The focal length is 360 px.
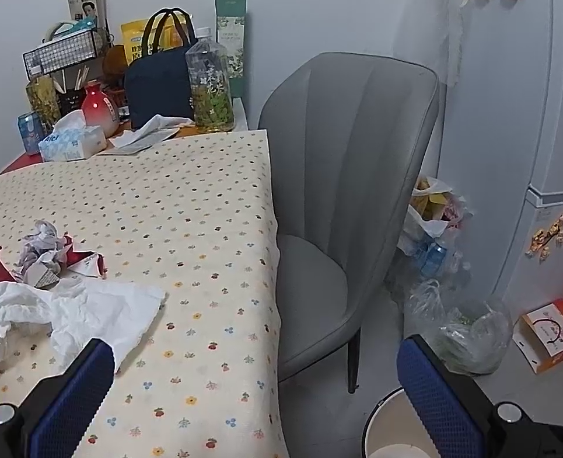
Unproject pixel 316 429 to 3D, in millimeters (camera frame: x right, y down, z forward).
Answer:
(109, 569, 906)

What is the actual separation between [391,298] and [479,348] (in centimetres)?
46.9

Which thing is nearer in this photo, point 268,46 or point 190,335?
point 190,335

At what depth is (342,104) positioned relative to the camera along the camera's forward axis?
0.766m

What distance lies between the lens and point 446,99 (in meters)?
1.155

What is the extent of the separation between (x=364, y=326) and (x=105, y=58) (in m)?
1.249

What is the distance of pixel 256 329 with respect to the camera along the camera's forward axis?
30.3 cm

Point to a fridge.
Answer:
(545, 70)

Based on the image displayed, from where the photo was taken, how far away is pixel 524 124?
79.4 centimetres

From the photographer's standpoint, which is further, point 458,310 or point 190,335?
point 458,310

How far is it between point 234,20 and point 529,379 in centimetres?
150.1

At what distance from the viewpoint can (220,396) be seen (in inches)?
9.47

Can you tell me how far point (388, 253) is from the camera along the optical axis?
0.613 metres

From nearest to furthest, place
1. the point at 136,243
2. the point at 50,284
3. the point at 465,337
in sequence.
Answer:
1. the point at 50,284
2. the point at 136,243
3. the point at 465,337

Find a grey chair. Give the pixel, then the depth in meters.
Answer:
(342, 197), 0.792 meters

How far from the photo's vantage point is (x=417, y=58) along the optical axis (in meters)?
1.071

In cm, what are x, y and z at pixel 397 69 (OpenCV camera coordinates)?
(23.4, -31.5, 64.0)

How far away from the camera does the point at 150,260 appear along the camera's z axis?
380mm

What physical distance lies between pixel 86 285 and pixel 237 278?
0.167m
